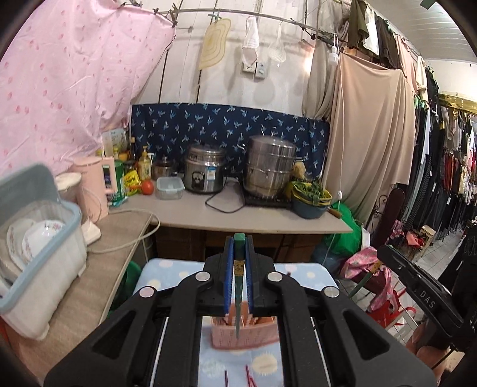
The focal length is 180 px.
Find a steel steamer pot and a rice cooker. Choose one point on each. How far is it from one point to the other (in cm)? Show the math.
Steel steamer pot: pixel (271, 170), depth ≈ 93.9 cm
Rice cooker: pixel (204, 173), depth ≈ 98.6 cm
Gap across the image ≈ 35.7 cm
Depth gap = 98.6 - 93.9 = 4.7 cm
Straight-line distance = √(gap across the image² + depth gap²) = √(35.7² + 4.7²) = 36.0 cm
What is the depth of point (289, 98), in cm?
124.7
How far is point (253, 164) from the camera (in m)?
0.963
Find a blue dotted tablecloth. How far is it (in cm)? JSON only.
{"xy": [167, 271], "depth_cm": 54.3}
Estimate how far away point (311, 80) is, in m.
1.135
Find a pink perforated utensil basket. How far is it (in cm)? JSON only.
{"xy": [244, 336], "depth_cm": 29.4}
